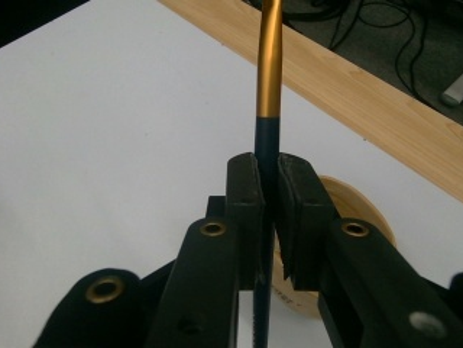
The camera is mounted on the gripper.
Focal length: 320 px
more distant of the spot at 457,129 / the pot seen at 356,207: The spot at 457,129.
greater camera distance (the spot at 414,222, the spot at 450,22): The spot at 450,22.
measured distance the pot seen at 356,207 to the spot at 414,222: 10 centimeters.
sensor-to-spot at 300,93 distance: 36 centimeters.
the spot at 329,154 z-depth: 29 centimeters.
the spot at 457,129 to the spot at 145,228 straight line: 33 centimeters.
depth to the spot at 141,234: 27 centimeters.
